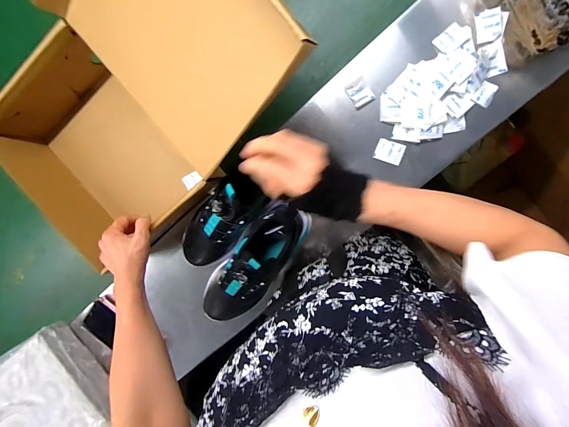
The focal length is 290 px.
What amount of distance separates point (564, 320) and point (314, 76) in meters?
0.469

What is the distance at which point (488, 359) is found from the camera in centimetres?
18.2

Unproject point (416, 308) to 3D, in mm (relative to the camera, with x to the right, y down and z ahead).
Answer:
(103, 73, 219)

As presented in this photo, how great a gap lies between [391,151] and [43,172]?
0.678m

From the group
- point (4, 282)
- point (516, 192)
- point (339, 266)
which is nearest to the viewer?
point (339, 266)

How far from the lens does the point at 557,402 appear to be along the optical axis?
5.76 inches

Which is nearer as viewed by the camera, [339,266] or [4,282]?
[339,266]

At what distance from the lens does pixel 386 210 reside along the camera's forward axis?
308mm

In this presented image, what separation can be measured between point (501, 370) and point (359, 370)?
8.7 cm

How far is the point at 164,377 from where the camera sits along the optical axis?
14.81 inches

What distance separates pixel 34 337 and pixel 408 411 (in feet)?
2.289

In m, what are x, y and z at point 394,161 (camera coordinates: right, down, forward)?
(0.188, -0.089, 0.479)

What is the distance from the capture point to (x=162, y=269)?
1.900 feet

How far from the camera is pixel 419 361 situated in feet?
0.638

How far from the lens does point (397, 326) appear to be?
21.6cm

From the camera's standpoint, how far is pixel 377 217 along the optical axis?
0.311 metres

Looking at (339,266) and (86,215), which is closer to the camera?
(339,266)

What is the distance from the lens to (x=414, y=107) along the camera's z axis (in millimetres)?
442

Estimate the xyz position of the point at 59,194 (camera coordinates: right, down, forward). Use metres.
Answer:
(-0.488, -0.043, 0.653)

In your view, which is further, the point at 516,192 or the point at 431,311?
the point at 516,192

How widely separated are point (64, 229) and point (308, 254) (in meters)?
0.527

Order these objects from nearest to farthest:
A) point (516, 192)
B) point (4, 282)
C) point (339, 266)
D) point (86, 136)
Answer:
point (339, 266) < point (86, 136) < point (4, 282) < point (516, 192)

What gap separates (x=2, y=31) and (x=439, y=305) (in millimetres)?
939
